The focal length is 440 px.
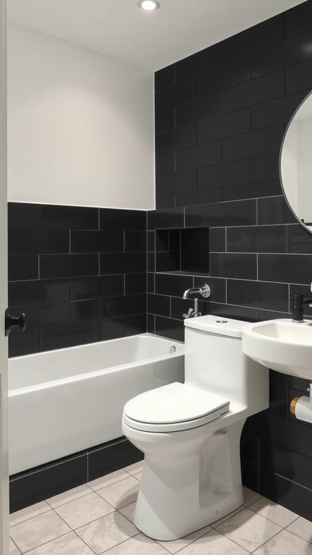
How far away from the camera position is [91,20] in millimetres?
2566

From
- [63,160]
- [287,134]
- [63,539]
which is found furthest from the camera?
[63,160]

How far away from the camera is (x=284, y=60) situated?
2.37 metres

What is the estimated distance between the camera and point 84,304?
9.93 feet

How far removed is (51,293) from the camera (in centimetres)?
286

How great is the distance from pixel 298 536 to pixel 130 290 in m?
1.88

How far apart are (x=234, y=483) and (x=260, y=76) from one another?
2221 mm

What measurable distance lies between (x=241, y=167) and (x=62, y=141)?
3.83ft

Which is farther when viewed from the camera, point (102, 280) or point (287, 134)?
point (102, 280)

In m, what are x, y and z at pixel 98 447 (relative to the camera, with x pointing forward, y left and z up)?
(2.51, 0.32, -0.97)

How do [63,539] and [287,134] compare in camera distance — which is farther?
[287,134]

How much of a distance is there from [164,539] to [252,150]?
2079mm

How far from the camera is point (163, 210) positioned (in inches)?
126

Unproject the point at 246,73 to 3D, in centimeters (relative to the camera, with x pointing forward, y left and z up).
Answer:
(258, -53, 119)

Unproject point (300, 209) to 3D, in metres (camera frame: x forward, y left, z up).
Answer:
(2.28, -0.75, 0.35)

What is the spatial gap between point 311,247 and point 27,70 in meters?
1.98

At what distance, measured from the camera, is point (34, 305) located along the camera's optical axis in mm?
2783

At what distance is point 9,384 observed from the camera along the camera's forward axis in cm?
262

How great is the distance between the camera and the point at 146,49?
9.61 feet

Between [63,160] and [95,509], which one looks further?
[63,160]

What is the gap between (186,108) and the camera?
302 centimetres

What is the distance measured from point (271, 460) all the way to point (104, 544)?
967mm

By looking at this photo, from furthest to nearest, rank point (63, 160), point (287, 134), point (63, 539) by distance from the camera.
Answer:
point (63, 160)
point (287, 134)
point (63, 539)
